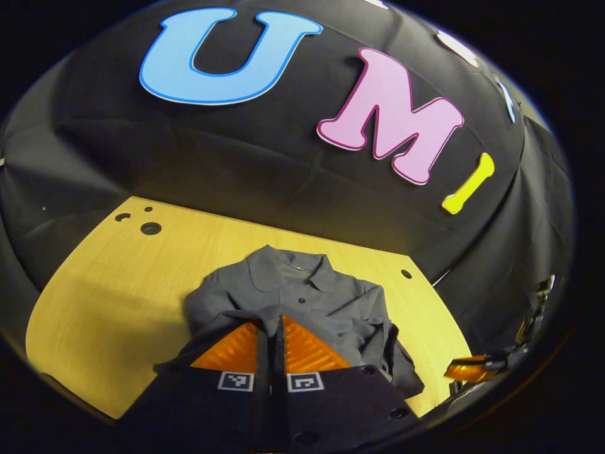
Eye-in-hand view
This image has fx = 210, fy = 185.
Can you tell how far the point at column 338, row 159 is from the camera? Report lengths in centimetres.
43.0 centimetres

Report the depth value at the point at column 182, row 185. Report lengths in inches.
17.0 inches

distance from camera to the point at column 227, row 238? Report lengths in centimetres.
47.6 centimetres

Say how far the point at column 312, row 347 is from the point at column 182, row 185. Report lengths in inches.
19.5 inches

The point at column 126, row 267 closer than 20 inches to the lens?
yes

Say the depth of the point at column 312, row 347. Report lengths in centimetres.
9.6 centimetres

